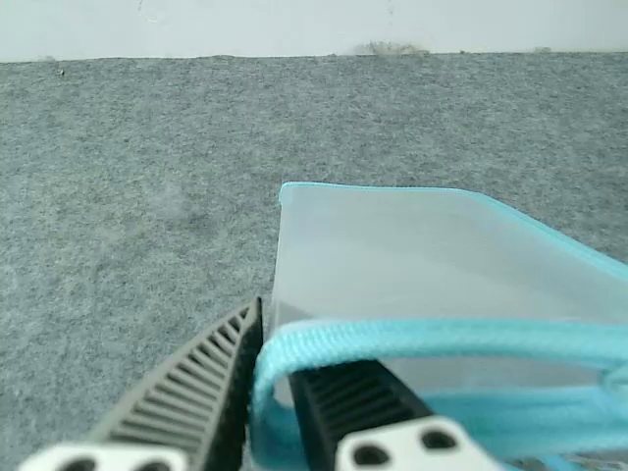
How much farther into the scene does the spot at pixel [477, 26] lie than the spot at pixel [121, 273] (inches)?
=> ~5.7 inches.
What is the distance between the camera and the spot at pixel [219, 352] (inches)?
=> ~4.1 inches.
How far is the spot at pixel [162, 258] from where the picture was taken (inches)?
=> ~10.8 inches.
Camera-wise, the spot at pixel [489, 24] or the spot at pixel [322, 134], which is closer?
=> The spot at pixel [322, 134].
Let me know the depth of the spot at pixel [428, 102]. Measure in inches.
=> ~15.0 inches.
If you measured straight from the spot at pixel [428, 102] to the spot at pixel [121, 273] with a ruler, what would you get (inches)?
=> ~11.0 inches.
